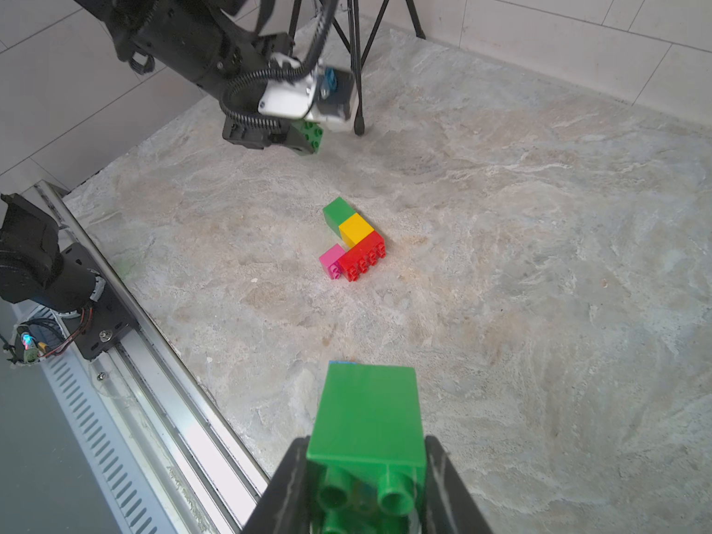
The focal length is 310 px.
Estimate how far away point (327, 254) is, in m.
0.40
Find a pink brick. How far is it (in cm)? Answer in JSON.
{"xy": [331, 257], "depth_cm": 39.7}
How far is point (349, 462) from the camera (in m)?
0.08
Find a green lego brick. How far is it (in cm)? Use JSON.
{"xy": [368, 444], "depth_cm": 8.4}
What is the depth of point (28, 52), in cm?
50.3
